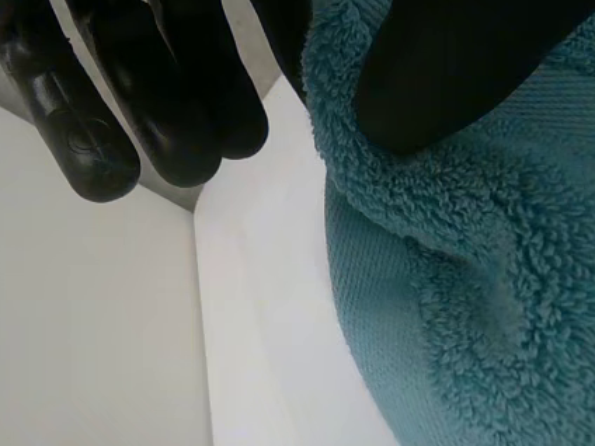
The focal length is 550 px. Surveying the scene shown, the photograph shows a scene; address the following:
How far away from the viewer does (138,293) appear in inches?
16.95

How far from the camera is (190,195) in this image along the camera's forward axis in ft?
2.000

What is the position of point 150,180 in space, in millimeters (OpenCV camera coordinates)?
(-162, -47, 596)

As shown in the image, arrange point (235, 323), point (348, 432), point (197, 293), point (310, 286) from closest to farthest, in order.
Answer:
1. point (348, 432)
2. point (310, 286)
3. point (235, 323)
4. point (197, 293)

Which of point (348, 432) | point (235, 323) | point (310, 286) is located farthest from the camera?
point (235, 323)

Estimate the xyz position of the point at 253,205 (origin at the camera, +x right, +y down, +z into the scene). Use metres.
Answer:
(-0.038, -0.015, 0.469)

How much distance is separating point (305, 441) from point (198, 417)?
4.66 inches

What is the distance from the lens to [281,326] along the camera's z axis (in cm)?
34.3

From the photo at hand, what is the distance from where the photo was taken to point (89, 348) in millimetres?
353

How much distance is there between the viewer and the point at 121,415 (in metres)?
0.331

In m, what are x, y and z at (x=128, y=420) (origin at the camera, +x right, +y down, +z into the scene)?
(-0.103, 0.120, 0.332)

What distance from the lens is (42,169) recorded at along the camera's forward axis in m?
0.480

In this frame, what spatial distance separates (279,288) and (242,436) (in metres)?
0.094

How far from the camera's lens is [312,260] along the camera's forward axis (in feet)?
1.147

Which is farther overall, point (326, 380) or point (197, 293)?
point (197, 293)

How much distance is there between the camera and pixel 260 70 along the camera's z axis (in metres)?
0.569

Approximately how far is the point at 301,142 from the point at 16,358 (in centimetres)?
26.1

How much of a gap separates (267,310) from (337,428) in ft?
0.386

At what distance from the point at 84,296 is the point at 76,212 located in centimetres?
10.4

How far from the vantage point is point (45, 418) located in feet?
0.972

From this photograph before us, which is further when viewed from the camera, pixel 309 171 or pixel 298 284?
pixel 309 171

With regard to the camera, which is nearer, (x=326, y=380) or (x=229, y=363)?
(x=326, y=380)

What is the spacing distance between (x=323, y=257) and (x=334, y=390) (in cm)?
8.9
